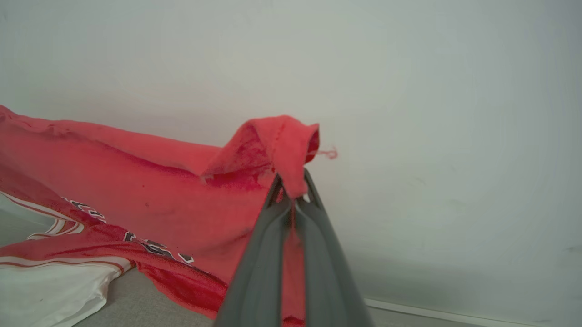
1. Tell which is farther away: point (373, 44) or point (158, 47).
point (158, 47)
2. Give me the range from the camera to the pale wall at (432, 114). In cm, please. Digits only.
22.1
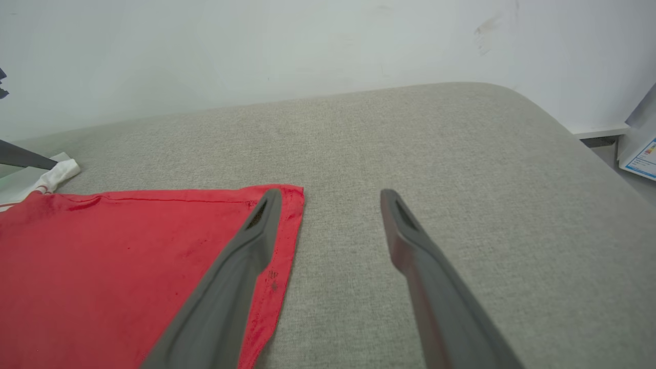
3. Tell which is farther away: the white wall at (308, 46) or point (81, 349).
white wall at (308, 46)
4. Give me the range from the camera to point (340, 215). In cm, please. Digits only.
20.8
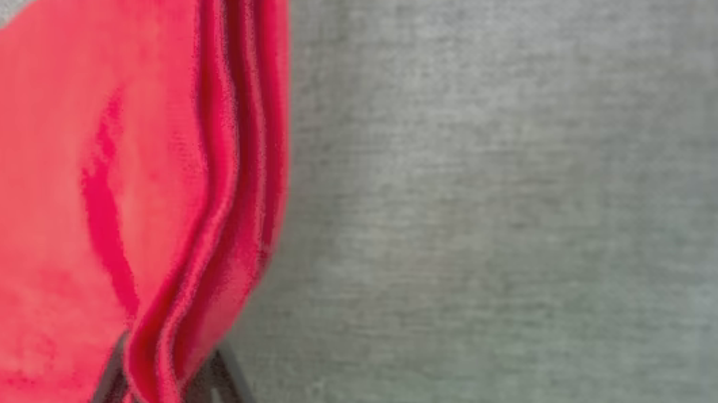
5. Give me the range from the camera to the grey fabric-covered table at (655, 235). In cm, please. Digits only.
12.0
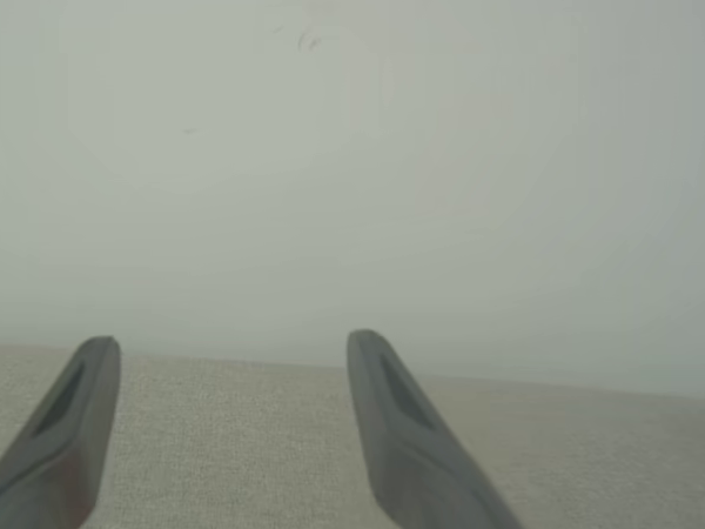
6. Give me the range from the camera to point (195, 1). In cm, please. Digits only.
53.6
